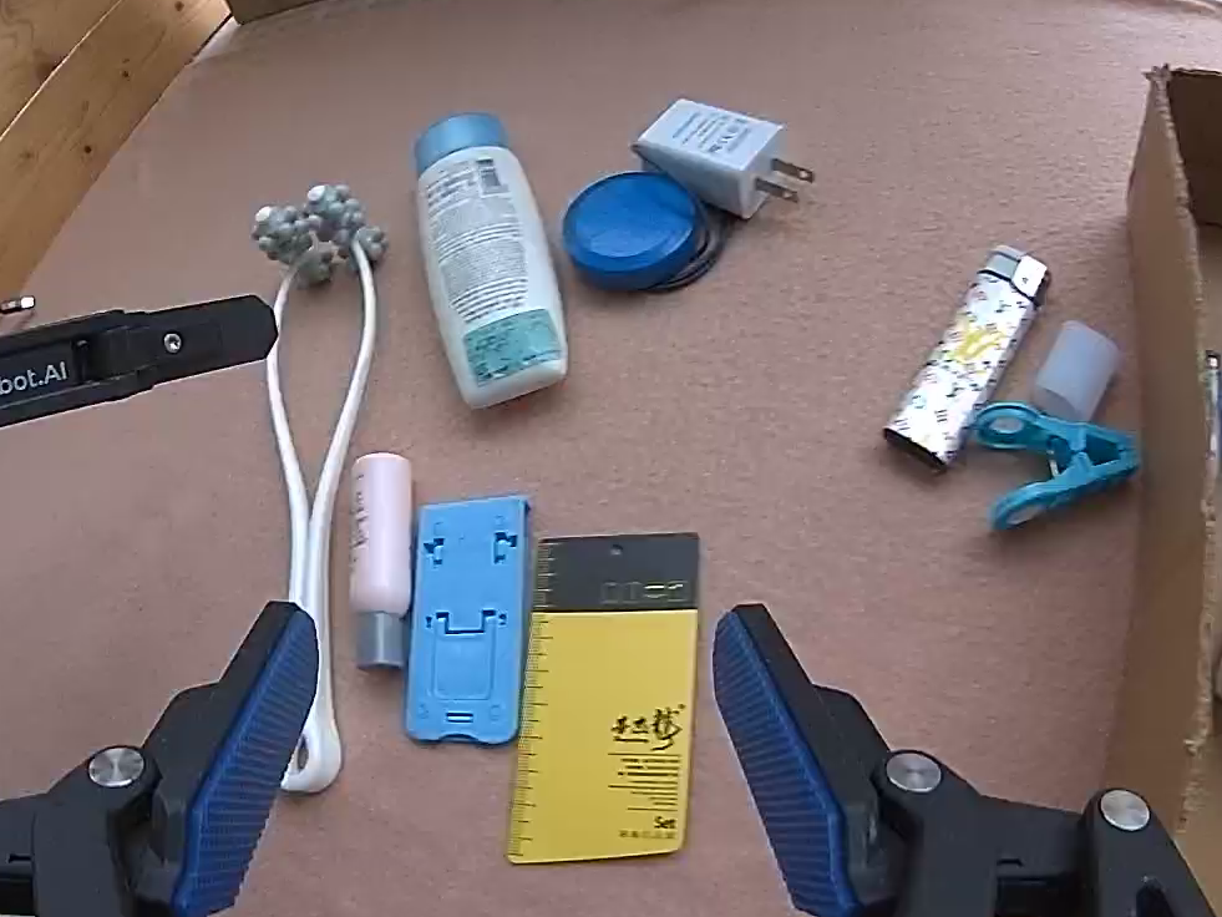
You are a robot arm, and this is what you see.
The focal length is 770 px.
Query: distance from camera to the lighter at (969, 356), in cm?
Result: 19.8
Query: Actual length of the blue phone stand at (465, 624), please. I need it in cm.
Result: 7.6
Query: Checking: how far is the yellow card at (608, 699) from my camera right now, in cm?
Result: 20.3
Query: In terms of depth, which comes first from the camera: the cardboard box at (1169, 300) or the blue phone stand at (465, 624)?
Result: cardboard box
